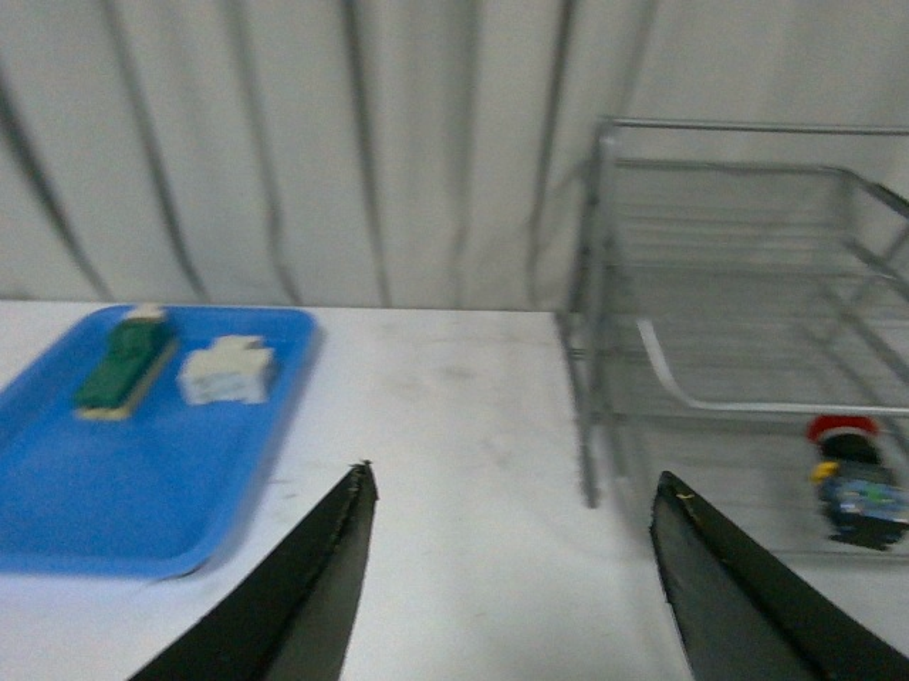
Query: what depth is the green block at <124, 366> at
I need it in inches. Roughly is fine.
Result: 22 in
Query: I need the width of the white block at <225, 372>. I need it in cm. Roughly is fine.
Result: 9 cm
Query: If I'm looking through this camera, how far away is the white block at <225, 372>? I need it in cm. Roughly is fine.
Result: 54 cm
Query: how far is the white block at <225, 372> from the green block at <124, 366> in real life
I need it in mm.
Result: 111 mm
